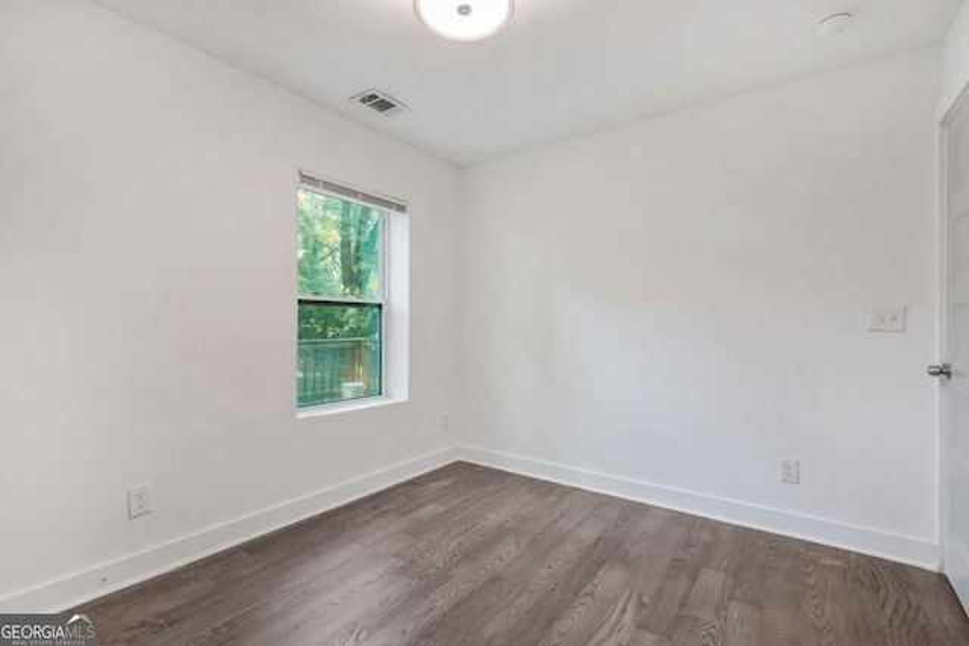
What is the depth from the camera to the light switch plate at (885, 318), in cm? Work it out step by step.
Edges: (870, 318), (906, 318)
Real size parallel to the image plane ≈ 17.5 cm
Size in the image = 906 - 870 = 36 px
Focal length ≈ 450 px
Depth = focal length · real size / size in the image = 450 · 17.5 / 36 = 218.8 cm
